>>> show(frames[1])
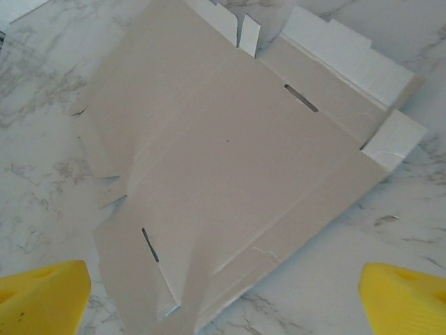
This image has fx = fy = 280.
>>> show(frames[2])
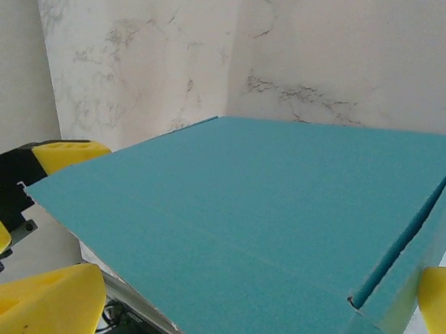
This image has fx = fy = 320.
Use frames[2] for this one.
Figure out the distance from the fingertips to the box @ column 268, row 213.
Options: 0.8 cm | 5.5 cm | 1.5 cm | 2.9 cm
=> 2.9 cm
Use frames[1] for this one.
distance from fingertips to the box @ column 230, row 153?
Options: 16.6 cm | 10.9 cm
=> 16.6 cm
